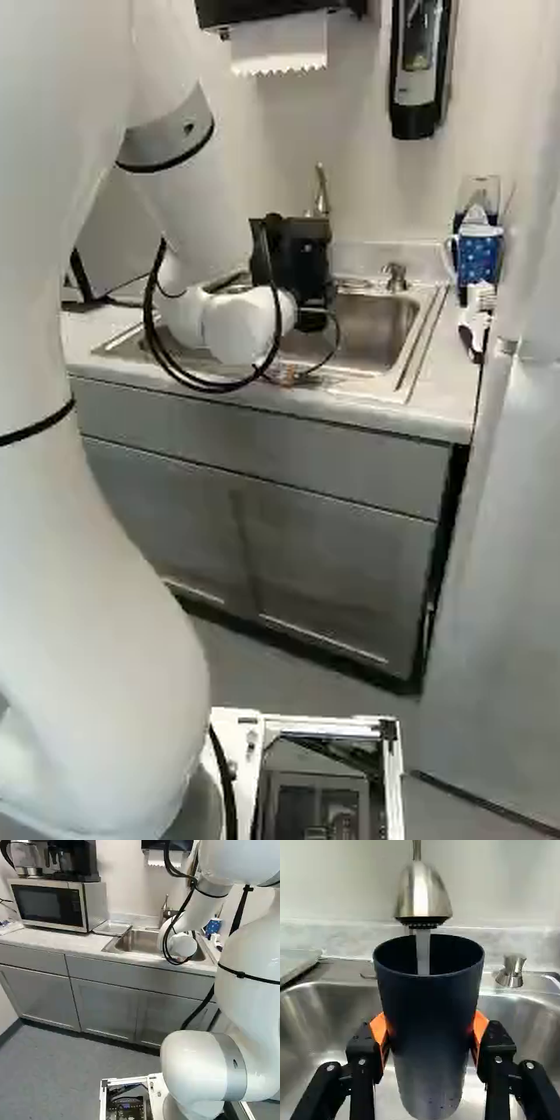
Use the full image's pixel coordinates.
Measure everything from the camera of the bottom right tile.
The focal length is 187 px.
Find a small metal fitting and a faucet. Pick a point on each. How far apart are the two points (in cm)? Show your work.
Small metal fitting: pixel (511, 974), depth ≈ 37.2 cm
Faucet: pixel (423, 893), depth ≈ 14.9 cm
Difference in the image plane ≈ 18.0 cm
Depth difference = 37.2 - 14.9 = 22.3 cm
Distance = sqrt(difference in the image plane^2 + depth difference^2) = sqrt(18.0^2 + 22.3^2) = 28.7 cm
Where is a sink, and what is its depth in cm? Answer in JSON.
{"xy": [546, 1019], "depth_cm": 33.0}
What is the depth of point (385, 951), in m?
0.136
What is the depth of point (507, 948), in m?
0.440
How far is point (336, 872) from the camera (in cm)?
43.2
